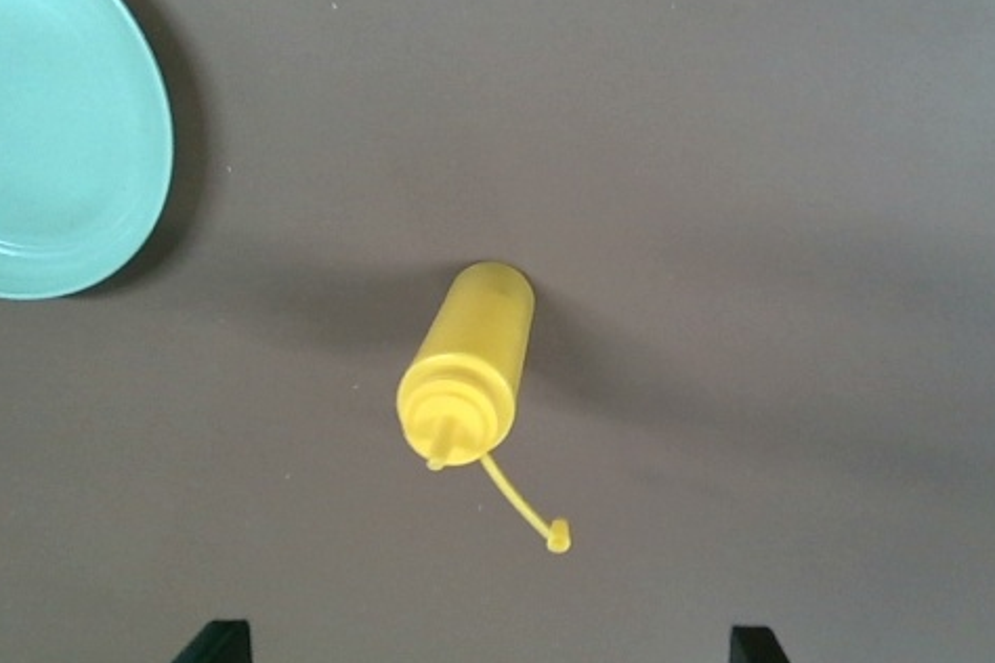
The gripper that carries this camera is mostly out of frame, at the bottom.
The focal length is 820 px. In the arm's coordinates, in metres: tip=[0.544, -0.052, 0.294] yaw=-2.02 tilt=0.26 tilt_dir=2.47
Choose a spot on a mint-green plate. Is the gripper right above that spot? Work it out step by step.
Mint-green plate: pixel (24, 108)
Spot straight below the gripper: (557, 260)
Offset right in the image ~ -0.276 m
Offset up in the image ~ 0.084 m
Image right, in the arm's axes = (cos(yaw), sin(yaw)) = (cos(-2.02), sin(-2.02)) = (-0.434, -0.901)
Image up, in the arm's axes = (-sin(yaw), cos(yaw)) = (0.901, -0.434)
Move = offset right * image right + offset up * image up = -0.276 * (-0.434, -0.901) + 0.084 * (0.901, -0.434) = (0.195, 0.212) m
New position = tip + move = (0.544, -0.052) + (0.195, 0.212) = (0.739, 0.160) m
Length of the move = sqrt(0.195**2 + 0.212**2) = 0.288 m
Lined up (within 0.02 m)? 0.288 >= 0.02, so no
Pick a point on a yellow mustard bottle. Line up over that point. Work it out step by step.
Yellow mustard bottle: pixel (460, 380)
Spot straight below the gripper: (557, 260)
Offset right in the image ~ -0.032 m
Offset up in the image ~ -0.010 m
Image right, in the arm's axes = (cos(yaw), sin(yaw)) = (cos(-2.02), sin(-2.02)) = (-0.434, -0.901)
Image up, in the arm's axes = (-sin(yaw), cos(yaw)) = (0.901, -0.434)
Move = offset right * image right + offset up * image up = -0.032 * (-0.434, -0.901) + (-0.010) * (0.901, -0.434) = (0.005, 0.033) m
New position = tip + move = (0.544, -0.052) + (0.005, 0.033) = (0.549, -0.019) m
Length of the move = sqrt(0.005**2 + 0.033**2) = 0.033 m
Lined up already (within 0.02 m)? 0.033 >= 0.02, so no
